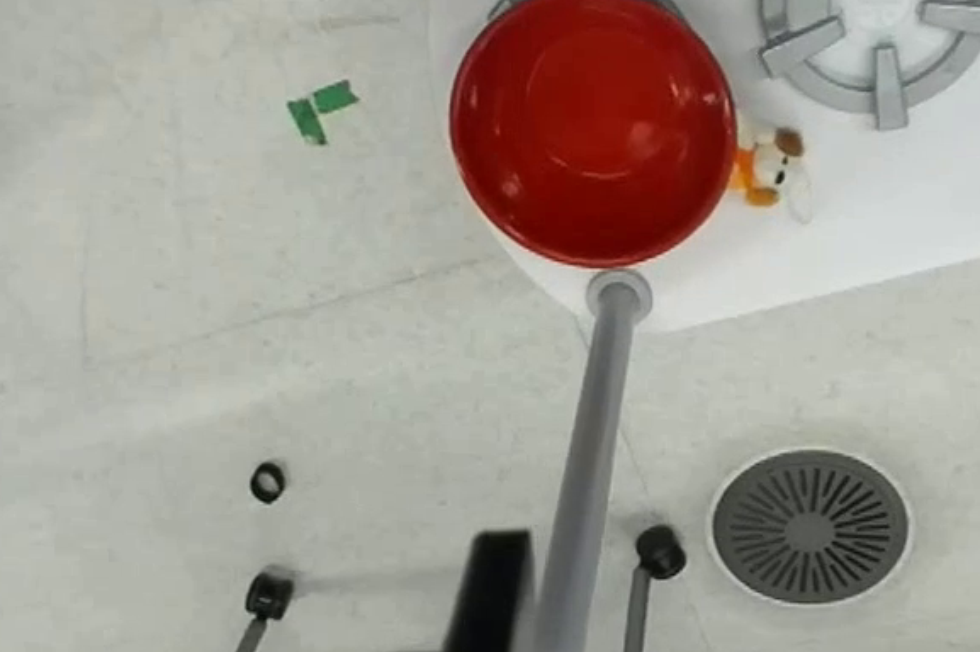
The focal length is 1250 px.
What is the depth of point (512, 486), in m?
1.470
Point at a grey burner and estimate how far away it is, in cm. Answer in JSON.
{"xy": [884, 12], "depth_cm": 71.0}
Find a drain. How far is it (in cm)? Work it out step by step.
Position in the image: (809, 530)
Edge pixels: (710, 527), (909, 527)
Span in the image = 909 − 710 = 199 px
True span ≈ 23.1 cm
Distance = focal length × true span ÷ span in the image = 1250 × 23.1 ÷ 199 = 145.1 cm
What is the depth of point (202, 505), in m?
1.527
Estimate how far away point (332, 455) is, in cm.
147.0
